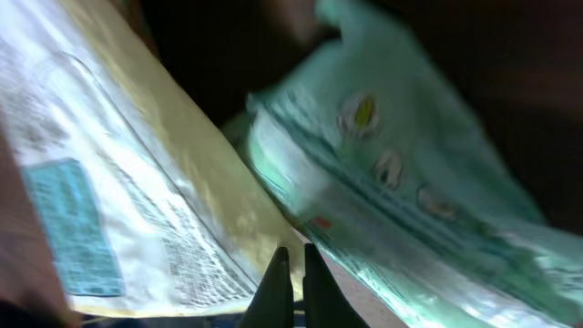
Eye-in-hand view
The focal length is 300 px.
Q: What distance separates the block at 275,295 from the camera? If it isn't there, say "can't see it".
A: can't see it
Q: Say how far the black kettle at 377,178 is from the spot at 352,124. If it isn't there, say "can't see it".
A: can't see it
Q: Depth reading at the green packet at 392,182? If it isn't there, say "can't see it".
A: 3.2 inches
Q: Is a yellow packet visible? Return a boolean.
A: True
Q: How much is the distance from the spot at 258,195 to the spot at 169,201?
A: 1.2 inches
